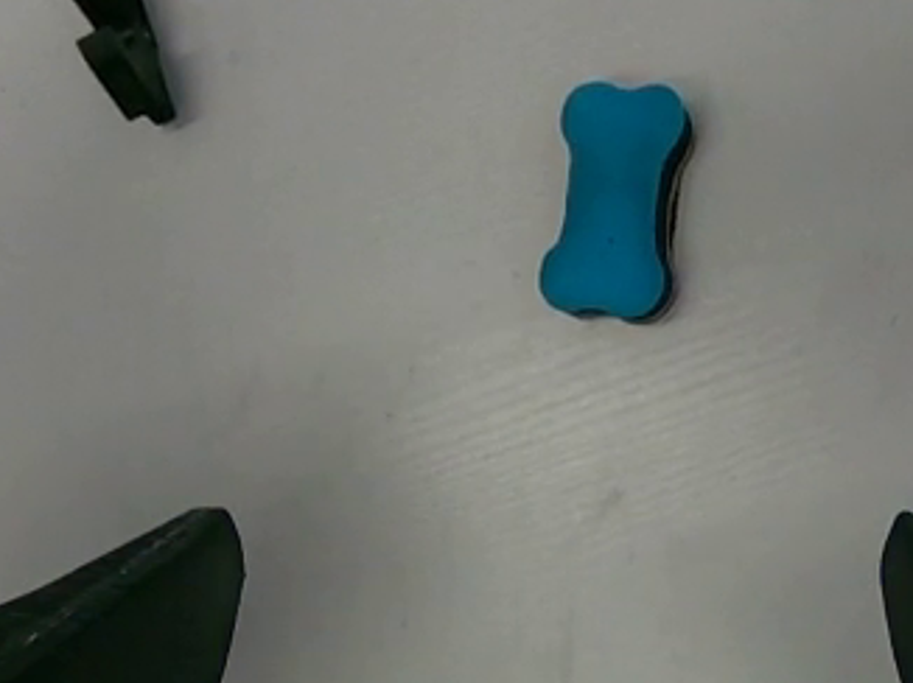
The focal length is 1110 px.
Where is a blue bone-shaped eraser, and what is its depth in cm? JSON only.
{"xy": [606, 270], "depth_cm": 33.1}
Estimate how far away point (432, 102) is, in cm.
37.2
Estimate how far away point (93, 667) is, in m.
0.105
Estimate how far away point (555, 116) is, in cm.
36.0
